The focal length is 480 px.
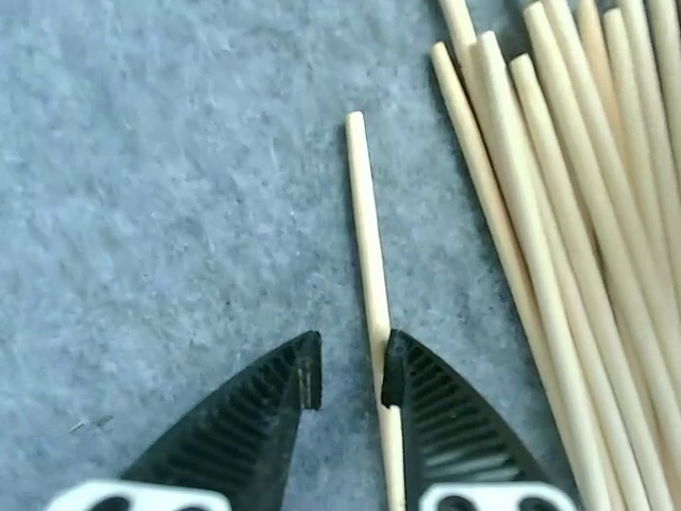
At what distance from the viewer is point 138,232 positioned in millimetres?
124

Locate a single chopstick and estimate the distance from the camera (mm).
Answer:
(362, 212), 124 mm

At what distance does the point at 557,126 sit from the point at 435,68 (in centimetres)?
3.5

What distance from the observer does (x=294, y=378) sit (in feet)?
0.349

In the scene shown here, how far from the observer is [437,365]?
110 mm

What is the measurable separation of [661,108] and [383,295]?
8.7 centimetres

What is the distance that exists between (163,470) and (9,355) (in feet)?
0.242

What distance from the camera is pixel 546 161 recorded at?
0.407 feet

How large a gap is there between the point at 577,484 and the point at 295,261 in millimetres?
100

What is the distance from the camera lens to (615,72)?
123 mm

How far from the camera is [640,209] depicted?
12.6 cm

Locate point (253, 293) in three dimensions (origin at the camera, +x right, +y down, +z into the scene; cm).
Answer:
(-2.6, 1.0, 12.7)

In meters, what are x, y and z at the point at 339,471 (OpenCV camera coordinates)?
(-0.004, 0.059, 0.133)

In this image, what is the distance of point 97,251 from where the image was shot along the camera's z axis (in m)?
0.124

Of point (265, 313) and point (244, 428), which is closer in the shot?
point (244, 428)

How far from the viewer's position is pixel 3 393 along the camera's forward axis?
0.413 ft

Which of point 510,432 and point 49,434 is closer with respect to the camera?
point 510,432
